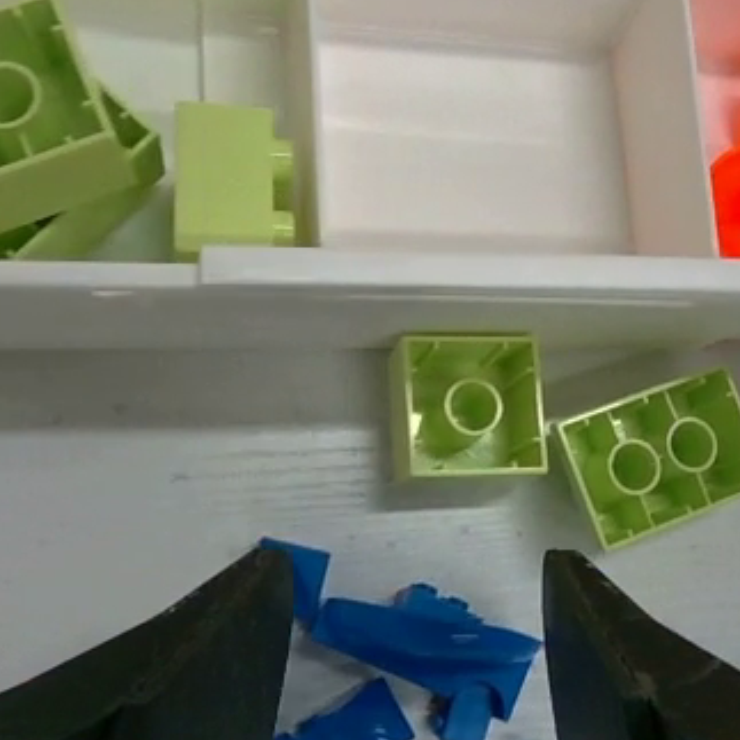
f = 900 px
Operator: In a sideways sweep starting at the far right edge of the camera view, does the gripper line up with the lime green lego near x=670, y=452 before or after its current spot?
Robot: Before
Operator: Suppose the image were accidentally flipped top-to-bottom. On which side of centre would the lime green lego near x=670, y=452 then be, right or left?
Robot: Right
